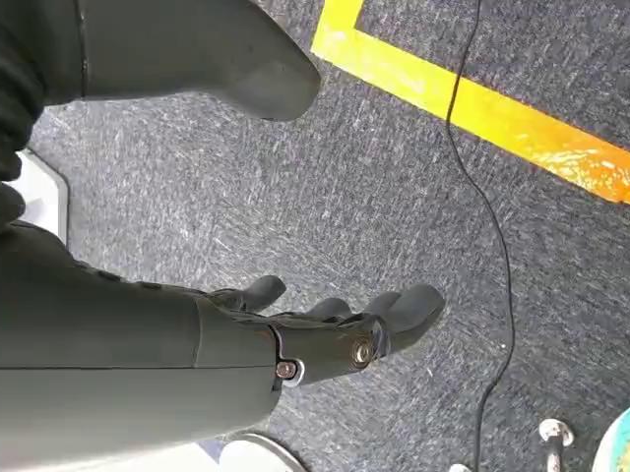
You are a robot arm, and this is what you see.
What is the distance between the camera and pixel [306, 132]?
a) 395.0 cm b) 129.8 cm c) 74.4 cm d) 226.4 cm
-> c) 74.4 cm
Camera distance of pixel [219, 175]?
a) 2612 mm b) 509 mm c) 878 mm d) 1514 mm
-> c) 878 mm
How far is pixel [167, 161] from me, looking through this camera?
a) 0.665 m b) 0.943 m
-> b) 0.943 m
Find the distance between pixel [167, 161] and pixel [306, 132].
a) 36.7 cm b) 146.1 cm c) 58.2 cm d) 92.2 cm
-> a) 36.7 cm
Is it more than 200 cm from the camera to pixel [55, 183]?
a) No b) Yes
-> a) No
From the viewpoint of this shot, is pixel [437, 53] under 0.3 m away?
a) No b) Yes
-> a) No
